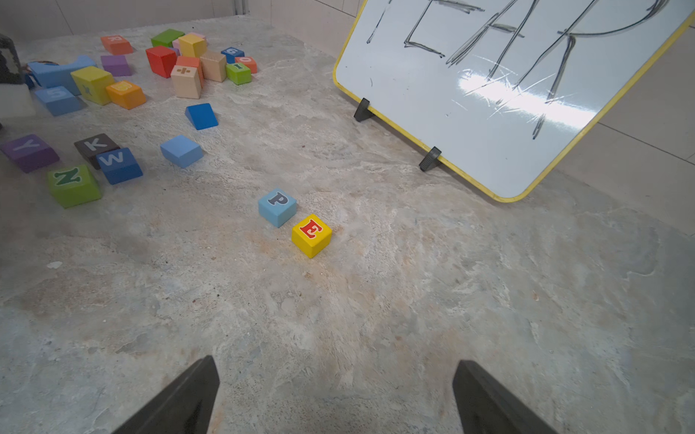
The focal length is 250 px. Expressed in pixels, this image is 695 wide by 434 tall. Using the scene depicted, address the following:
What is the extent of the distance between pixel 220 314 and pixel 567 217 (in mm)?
465

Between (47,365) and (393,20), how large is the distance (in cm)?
51.5

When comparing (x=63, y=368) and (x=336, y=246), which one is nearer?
(x=63, y=368)

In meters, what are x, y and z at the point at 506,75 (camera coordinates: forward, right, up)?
(0.328, 0.194, 0.162)

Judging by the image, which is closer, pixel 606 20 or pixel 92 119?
pixel 606 20

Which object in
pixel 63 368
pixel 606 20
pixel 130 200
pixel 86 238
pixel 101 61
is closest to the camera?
pixel 63 368

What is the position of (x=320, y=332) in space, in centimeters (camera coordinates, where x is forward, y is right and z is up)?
(20.3, -2.3, -9.1)

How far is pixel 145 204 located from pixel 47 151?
4.64 inches

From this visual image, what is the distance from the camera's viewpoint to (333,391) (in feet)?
0.584

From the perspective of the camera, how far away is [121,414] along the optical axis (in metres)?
0.145

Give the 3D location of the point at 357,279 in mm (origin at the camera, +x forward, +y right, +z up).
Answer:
(242, 9, -58)

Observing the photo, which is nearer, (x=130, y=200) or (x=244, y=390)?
(x=244, y=390)

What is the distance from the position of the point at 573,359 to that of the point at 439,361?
136 millimetres

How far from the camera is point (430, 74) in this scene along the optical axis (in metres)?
0.372

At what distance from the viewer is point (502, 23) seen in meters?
0.326

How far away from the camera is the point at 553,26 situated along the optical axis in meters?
0.302

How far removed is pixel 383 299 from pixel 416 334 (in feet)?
0.127

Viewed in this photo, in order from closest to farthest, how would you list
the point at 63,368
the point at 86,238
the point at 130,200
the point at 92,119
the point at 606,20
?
the point at 63,368, the point at 86,238, the point at 130,200, the point at 606,20, the point at 92,119

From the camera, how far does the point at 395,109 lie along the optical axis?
0.400 m

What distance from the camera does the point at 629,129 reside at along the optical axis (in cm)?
42.9

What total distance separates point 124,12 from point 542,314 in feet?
2.855

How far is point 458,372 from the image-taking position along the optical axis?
3.67 inches

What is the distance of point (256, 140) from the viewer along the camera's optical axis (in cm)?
34.8
